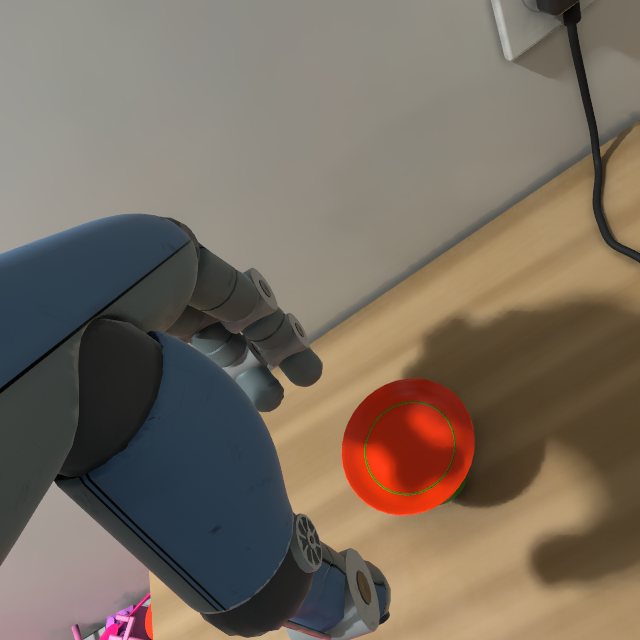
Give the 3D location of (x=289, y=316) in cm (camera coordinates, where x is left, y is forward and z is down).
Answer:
(1.8, 28.7, -0.2)

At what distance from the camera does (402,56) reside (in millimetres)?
341

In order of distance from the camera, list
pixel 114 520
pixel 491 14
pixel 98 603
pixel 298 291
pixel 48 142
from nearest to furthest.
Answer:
1. pixel 114 520
2. pixel 48 142
3. pixel 491 14
4. pixel 298 291
5. pixel 98 603

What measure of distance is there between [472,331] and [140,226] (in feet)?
1.022

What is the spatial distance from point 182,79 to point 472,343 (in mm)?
291

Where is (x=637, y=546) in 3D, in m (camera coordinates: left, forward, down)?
(-0.183, 0.277, 0.131)

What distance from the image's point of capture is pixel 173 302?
0.158 m

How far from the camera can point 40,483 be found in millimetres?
88

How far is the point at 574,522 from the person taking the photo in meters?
0.298

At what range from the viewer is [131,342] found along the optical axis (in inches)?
4.45

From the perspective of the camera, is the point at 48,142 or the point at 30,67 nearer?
the point at 30,67

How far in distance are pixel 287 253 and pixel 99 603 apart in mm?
672

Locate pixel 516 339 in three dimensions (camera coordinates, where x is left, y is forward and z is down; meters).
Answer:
(-0.156, 0.381, 0.015)

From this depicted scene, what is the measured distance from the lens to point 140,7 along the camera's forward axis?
0.276 metres

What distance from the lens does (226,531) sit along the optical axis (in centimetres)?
12.1

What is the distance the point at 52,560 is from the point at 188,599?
2.071 ft

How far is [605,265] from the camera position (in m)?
0.376

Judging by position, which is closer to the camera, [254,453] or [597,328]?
[254,453]

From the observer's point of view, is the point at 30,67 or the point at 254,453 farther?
the point at 30,67

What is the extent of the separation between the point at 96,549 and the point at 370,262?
20.96 inches

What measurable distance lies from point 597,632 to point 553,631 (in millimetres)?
23

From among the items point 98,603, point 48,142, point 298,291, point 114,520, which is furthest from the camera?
point 98,603

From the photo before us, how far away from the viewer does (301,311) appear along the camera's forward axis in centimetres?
47.3
